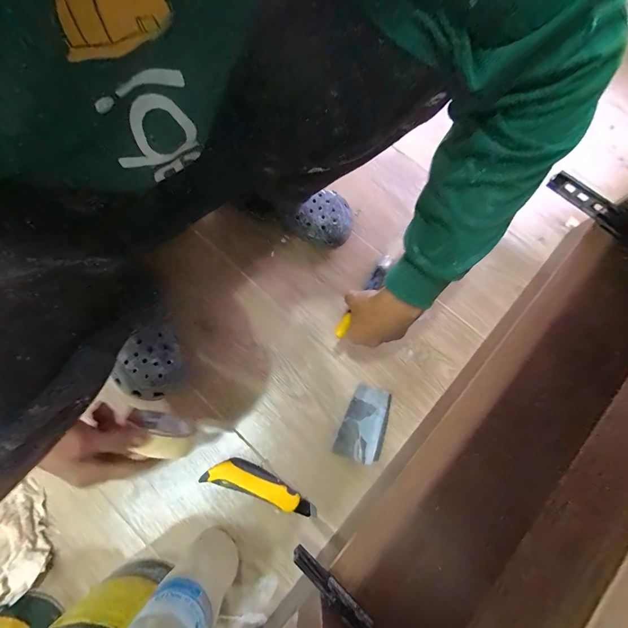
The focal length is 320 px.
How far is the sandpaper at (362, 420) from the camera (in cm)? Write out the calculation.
Opposite edges: (380, 388), (352, 460)
Physical size parallel to the image plane: about 12.6 cm
Apparent size = sqrt((380 - 352)^2 + (460 - 388)^2) = 77 px
Depth = focal length * physical size / apparent size = 320 * 12.6 / 77 = 52.4 cm
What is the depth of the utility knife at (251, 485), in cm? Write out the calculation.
Opposite edges: (204, 472), (316, 511)
Physical size parallel to the image plane: about 18.3 cm
Apparent size = sqrt((316 - 204)^2 + (511 - 472)^2) = 119 px
Depth = focal length * physical size / apparent size = 320 * 18.3 / 119 = 49.2 cm
